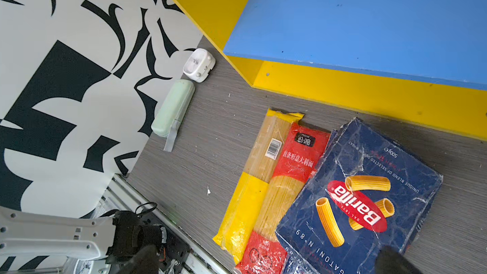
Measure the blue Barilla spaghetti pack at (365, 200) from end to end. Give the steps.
True size ≈ 19.8 cm
Opposite edges: (318, 273), (401, 146)
Size in pixels = √((401 - 318)² + (273 - 146)²) = 152 px
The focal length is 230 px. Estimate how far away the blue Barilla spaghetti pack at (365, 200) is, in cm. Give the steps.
Distance = focal length × true size / size in pixels = 230 × 19.8 / 152 = 30.0 cm
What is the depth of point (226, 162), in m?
0.551
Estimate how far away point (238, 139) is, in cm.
55.9
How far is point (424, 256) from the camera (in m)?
0.325
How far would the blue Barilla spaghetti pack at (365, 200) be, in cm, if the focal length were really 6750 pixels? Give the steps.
Distance = focal length × true size / size in pixels = 6750 × 19.8 / 152 = 879.3 cm
